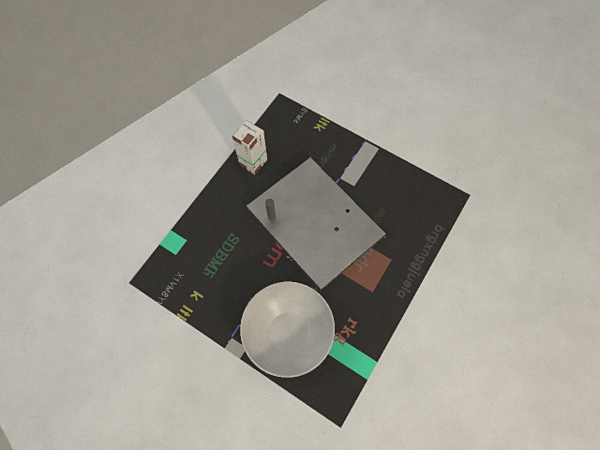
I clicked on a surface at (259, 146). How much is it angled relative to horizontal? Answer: 90 deg
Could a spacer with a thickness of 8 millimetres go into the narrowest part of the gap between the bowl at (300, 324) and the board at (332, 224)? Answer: Yes
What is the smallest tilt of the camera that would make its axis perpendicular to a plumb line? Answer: 69 deg
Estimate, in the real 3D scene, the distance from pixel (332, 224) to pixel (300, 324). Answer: 119 millimetres
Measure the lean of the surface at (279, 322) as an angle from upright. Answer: 89 deg
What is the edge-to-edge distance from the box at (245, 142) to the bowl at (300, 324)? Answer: 147 millimetres
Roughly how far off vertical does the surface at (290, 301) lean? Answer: 54 deg
